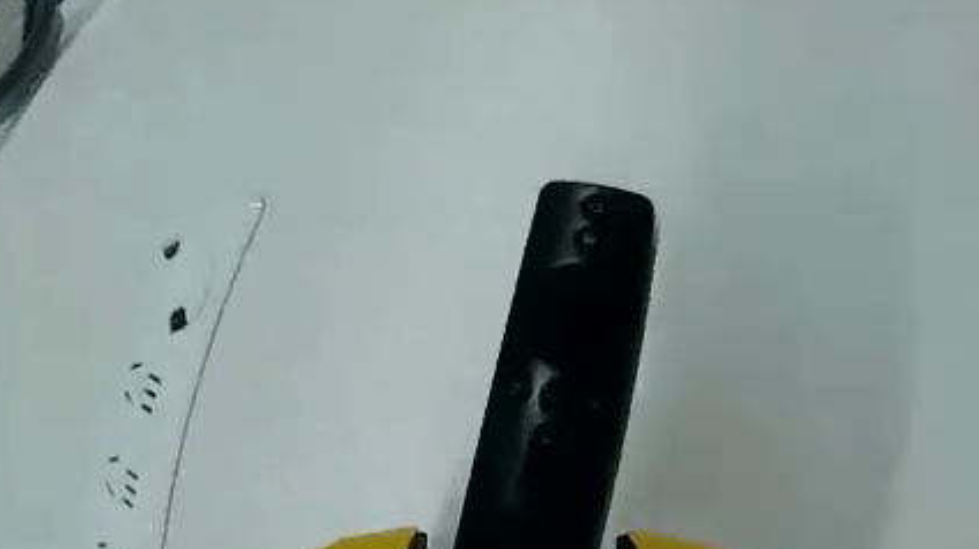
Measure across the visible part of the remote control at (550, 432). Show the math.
Real size ≈ 4.0 cm
Edge pixels: (484, 418), (622, 449)
Size in pixels = √((622 - 484)² + (449 - 418)²) = 141 px
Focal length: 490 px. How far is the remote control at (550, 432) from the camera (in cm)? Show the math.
Distance = focal length · real size / size in pixels = 490 · 4.0 / 141 = 13.9 cm
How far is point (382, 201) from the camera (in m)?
0.168
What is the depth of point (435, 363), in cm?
14.8
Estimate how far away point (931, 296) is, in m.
0.142
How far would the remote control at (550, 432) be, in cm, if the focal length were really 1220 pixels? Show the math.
Distance = focal length · real size / size in pixels = 1220 · 4.0 / 141 = 34.6 cm
